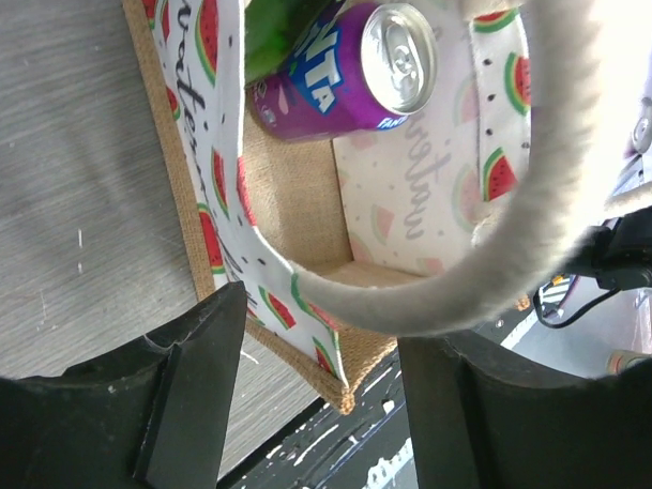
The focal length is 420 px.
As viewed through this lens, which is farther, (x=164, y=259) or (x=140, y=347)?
(x=164, y=259)

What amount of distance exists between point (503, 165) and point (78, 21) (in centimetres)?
24.6

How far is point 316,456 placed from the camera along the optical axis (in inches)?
14.04

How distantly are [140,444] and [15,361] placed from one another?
0.215 m

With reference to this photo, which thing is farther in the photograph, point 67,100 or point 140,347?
point 67,100

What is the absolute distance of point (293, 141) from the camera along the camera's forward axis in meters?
0.290

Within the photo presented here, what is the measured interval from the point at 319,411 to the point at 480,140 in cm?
24.9

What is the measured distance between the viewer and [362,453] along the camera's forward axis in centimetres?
38.8

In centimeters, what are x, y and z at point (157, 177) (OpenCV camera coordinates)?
(-10.4, -4.2, 25.8)

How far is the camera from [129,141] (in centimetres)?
24.6

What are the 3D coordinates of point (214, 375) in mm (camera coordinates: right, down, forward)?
(-29, 34, 109)

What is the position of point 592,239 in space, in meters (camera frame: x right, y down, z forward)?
(0.306, -0.006, 0.477)

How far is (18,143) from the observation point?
0.216 meters

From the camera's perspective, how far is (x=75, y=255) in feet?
0.777

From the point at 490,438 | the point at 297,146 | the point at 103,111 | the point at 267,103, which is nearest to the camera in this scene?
the point at 490,438

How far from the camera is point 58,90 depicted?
22.3 cm

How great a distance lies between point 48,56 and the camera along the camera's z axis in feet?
0.716

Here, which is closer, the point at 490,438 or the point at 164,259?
the point at 490,438

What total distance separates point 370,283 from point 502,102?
13.7 centimetres

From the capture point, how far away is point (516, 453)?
60mm

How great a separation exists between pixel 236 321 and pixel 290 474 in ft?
0.873

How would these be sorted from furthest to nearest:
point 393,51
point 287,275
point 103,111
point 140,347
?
point 103,111, point 393,51, point 287,275, point 140,347

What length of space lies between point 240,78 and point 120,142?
0.462 feet
